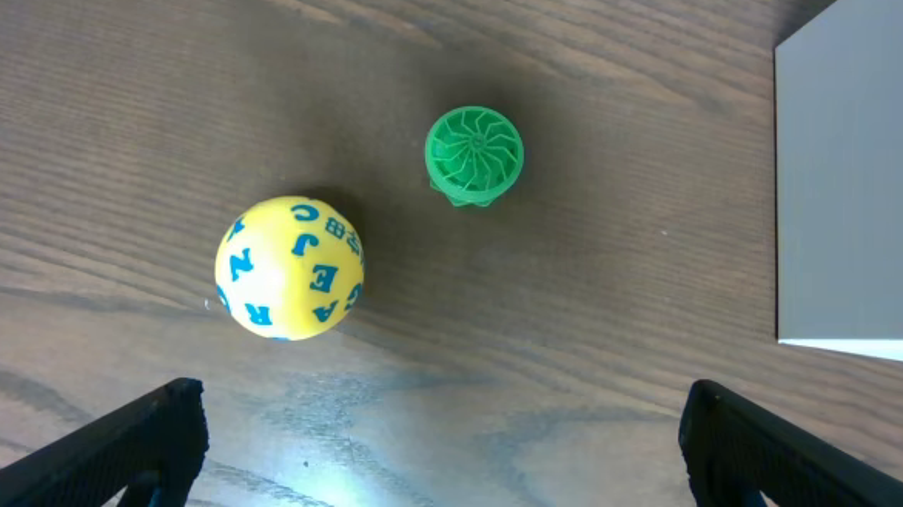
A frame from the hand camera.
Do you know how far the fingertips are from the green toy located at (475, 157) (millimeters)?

Roughly 177mm.

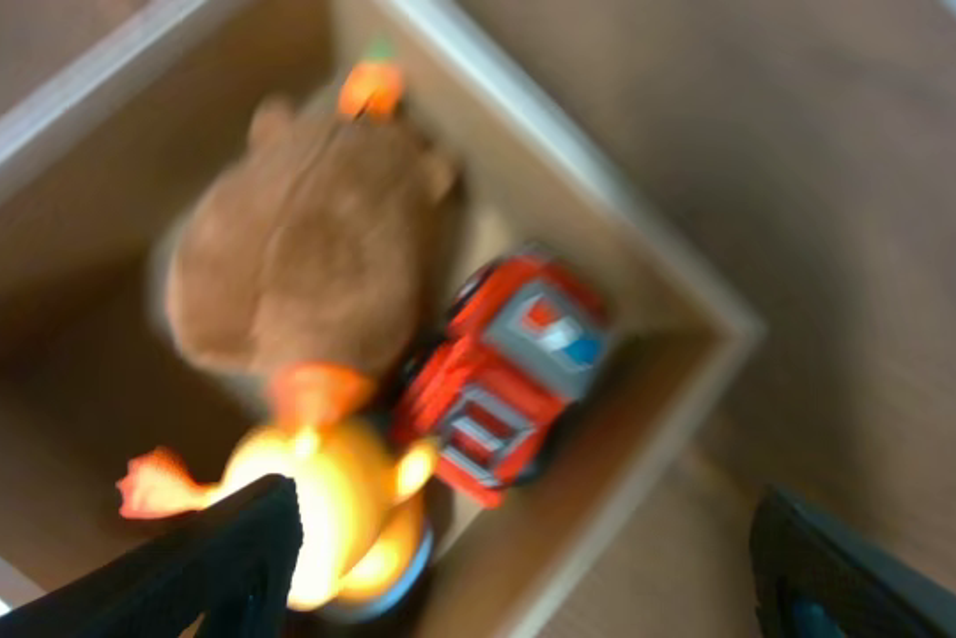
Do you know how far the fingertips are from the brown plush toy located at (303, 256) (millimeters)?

Roughly 114mm.

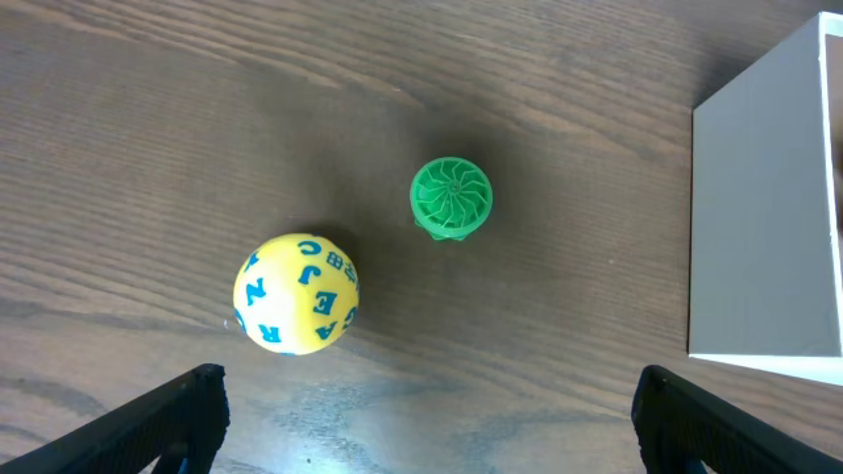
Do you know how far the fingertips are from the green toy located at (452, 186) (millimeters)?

Roughly 183mm.

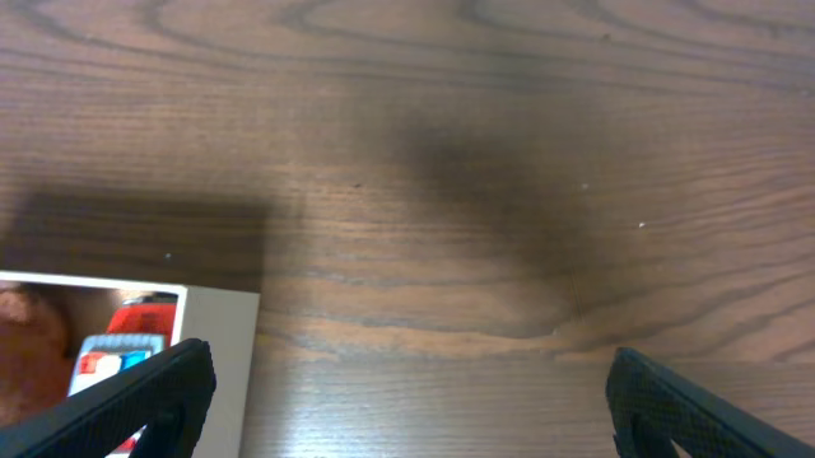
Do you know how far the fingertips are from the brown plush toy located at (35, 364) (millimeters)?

Roughly 216mm.

